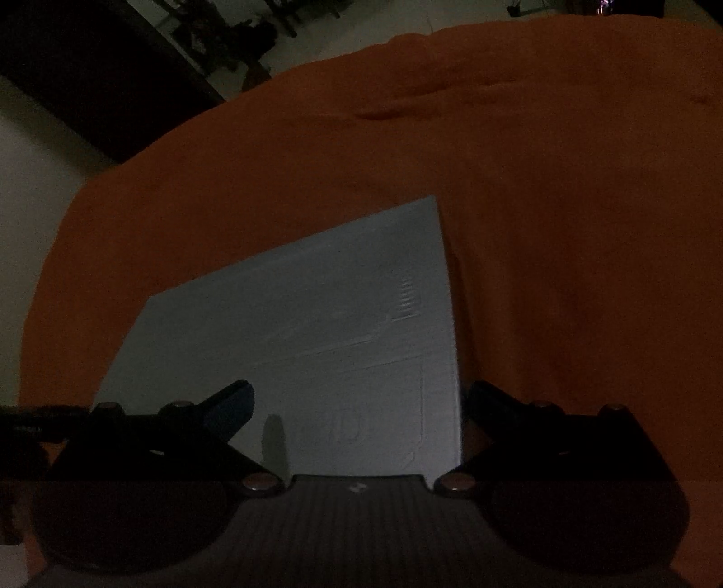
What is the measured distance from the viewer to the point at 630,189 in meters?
0.254

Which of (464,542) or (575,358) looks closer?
(464,542)

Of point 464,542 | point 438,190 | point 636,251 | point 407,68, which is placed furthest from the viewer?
point 407,68

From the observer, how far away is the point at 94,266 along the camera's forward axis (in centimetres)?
63.0

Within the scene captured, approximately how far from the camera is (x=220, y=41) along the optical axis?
121.5 centimetres

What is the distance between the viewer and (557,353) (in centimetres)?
25.1

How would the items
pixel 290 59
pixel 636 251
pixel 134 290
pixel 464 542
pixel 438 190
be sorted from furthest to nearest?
1. pixel 290 59
2. pixel 134 290
3. pixel 438 190
4. pixel 636 251
5. pixel 464 542

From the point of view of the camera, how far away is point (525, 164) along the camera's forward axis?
1.016ft

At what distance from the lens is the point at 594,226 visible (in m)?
0.264

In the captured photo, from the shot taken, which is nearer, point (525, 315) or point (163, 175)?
point (525, 315)

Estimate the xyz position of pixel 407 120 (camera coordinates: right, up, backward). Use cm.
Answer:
(5.3, 24.9, -39.0)

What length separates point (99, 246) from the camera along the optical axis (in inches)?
25.77

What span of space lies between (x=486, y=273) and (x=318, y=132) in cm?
32.8

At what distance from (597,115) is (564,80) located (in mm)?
78

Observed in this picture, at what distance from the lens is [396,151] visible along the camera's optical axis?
0.380 m

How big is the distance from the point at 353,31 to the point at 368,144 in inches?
70.24

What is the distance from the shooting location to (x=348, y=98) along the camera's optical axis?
1.467 feet

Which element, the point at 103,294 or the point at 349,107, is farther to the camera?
the point at 103,294

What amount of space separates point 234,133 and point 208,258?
275mm

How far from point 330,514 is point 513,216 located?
0.318m

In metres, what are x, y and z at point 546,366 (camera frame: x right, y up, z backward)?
(0.150, -0.046, -0.252)

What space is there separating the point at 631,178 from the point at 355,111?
0.376 m

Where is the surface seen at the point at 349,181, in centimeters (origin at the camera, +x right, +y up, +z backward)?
(-2.0, 15.8, -39.2)
